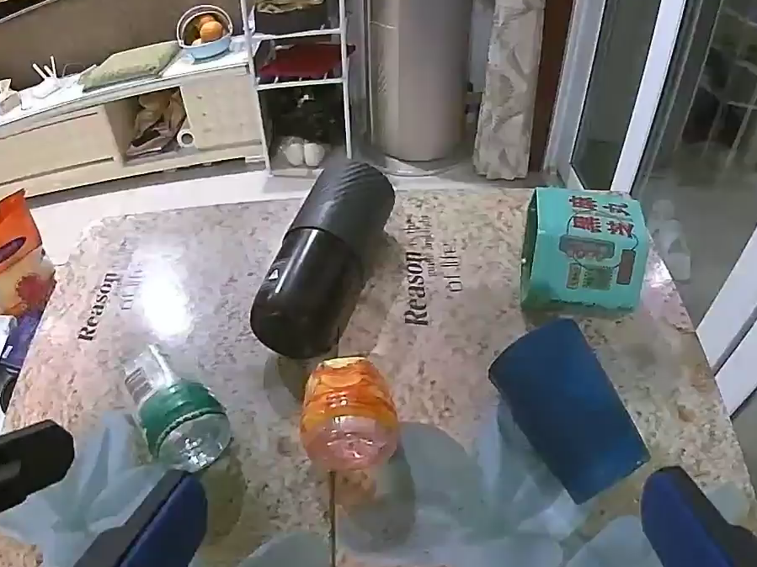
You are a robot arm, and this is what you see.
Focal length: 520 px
<question>Estimate how far from the lens the black cylinder @ <313, 280> is. Round it. Spell it out.</question>
<answer>fifteen inches</answer>
<question>Find the distance between the teal box and the camera. Round it. Spell it out.</question>
<answer>fifteen inches</answer>
<question>How wide should I open the fingers to get around the black cylinder @ <313, 280>? Round it. Spell it out.</question>
<answer>three inches</answer>
